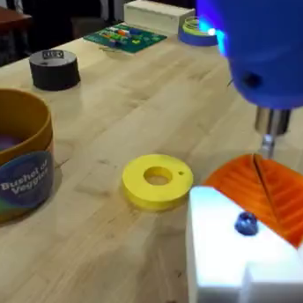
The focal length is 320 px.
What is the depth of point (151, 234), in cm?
34.6
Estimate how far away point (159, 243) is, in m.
0.337
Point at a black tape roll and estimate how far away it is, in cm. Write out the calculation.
Pixel: (55, 70)
Edges: (31, 73), (77, 67)
Size in the image = sqrt((77 - 31)^2 + (73 - 67)^2) = 46 px
Physical size ≈ 8.1 cm
Depth = focal length * physical size / size in the image = 320 * 8.1 / 46 = 56.3 cm
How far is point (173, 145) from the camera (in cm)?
48.0
